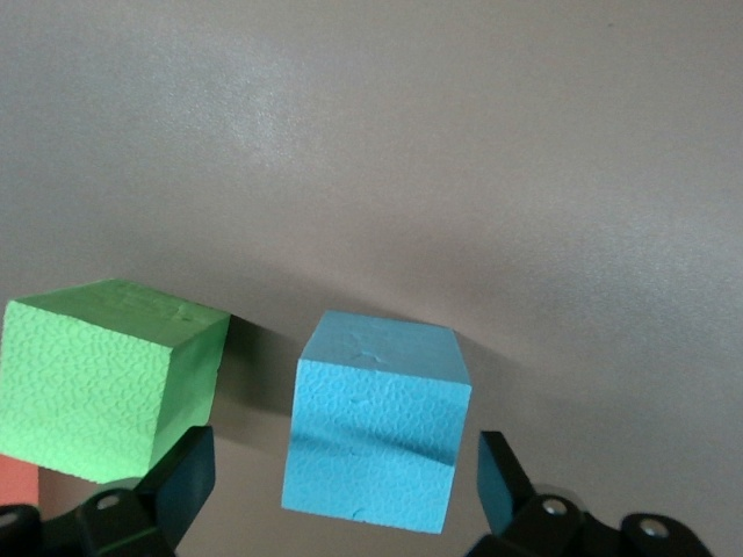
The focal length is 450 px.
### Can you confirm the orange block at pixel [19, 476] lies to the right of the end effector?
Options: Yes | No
No

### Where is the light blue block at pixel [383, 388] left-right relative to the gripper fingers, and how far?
right by 1.3 cm

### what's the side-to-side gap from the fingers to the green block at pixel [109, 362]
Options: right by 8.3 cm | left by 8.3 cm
left by 8.3 cm

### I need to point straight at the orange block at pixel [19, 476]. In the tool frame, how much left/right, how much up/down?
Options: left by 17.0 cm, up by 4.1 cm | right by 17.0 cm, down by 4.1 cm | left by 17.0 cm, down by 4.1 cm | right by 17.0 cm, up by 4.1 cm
left by 17.0 cm, down by 4.1 cm

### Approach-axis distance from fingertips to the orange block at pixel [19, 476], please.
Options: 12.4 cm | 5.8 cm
5.8 cm

